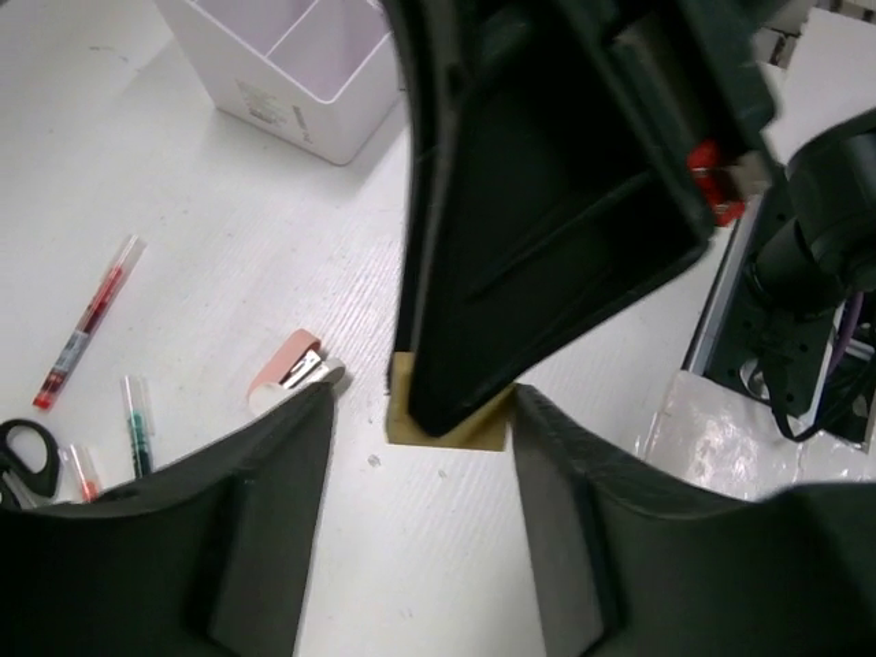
One statement says the red pen at (117, 274) is right of the image centre; another says it is left. Which should be rejected, the first or the second?

The first.

If the photo were read like a map with north at the top, which of the red pen at (117, 274) or the green pen at (138, 416) would be further south?

The green pen.

Pick the item nearer the photo's right edge: the green pen at (138, 416) or the pink-and-white mini stapler?

The pink-and-white mini stapler.

If a banner gradually covered the image from the bottom up, which of the green pen at (138, 416) or the red pen at (117, 274) would be hidden first?

The green pen.

To spot the pink-and-white mini stapler near the beginning of an edge-to-edge sweep of the photo, should the sweep begin at the right or left edge?

Left.

